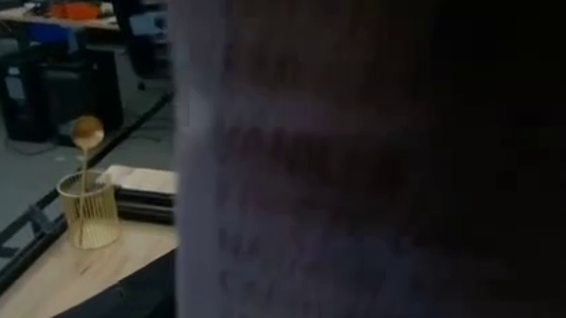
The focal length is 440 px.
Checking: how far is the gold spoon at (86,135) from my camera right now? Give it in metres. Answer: 0.720 m
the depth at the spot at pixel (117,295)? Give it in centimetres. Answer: 7.2 cm
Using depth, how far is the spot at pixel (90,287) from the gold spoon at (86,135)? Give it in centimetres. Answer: 23.9 cm
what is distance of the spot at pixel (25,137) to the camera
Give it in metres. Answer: 2.969 m
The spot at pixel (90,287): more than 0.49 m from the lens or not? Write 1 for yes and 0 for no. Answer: 1
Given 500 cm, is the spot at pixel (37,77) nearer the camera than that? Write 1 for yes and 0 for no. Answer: 1
